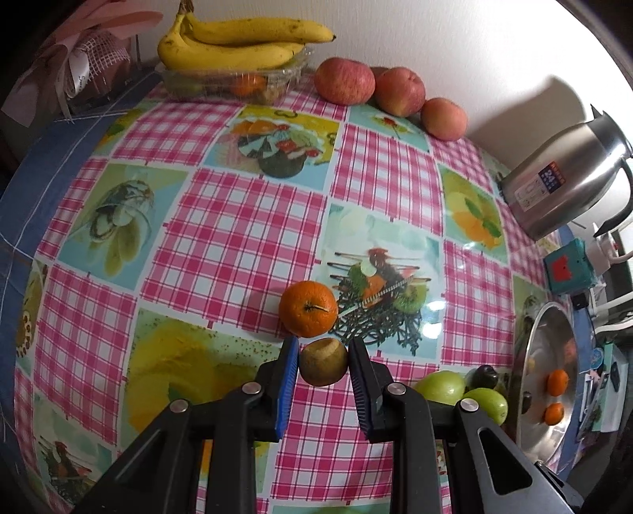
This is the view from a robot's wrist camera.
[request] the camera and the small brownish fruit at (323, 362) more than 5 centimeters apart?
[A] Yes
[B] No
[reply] A
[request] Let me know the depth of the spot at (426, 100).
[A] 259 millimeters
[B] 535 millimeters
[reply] A
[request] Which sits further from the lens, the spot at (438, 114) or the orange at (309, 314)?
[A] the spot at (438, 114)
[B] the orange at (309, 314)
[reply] A
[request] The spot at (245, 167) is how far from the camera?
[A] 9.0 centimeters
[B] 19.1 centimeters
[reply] B
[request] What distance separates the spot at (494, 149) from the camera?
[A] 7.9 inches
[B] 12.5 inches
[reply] B
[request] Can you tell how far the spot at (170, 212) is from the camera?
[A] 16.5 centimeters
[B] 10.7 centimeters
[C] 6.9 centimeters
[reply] A
